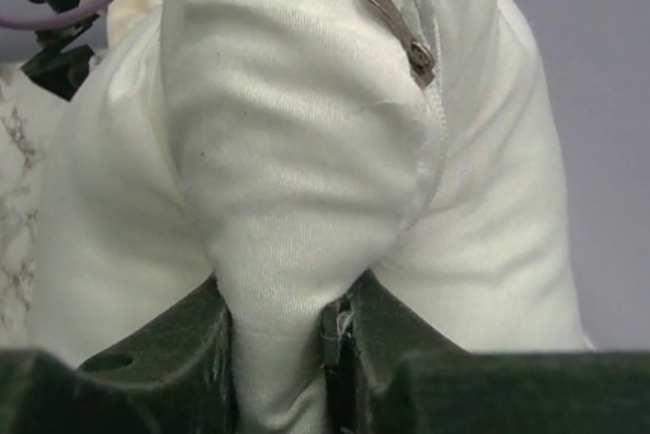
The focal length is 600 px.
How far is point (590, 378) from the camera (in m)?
0.033
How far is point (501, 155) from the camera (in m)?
0.150
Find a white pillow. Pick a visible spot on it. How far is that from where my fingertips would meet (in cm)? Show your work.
Where the fingertips would meet: pixel (296, 243), depth ≈ 14.9 cm
White pillow: pixel (281, 151), depth ≈ 9.8 cm
Forward = object depth − fingertip depth = 9.8 − 14.9 = -5.1 cm
Right of the fingertips ≈ 0.0 cm
Down from the fingertips ≈ -2.1 cm
Total distance = √(forward² + right² + down²) = √((-5.1)² + 0.0² + (-2.1)²) = 5.5 cm
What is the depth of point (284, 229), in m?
0.098
